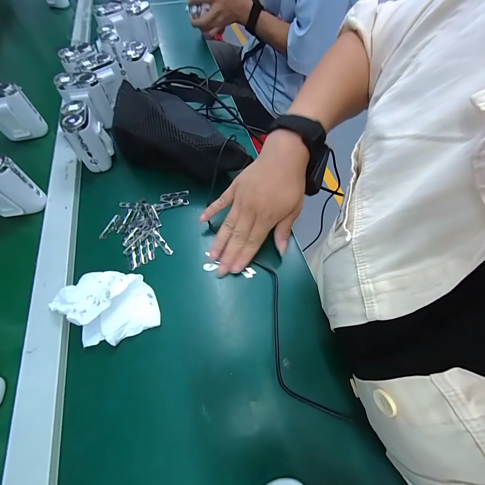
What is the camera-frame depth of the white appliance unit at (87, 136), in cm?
38.4
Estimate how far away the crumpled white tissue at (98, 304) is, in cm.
27.9
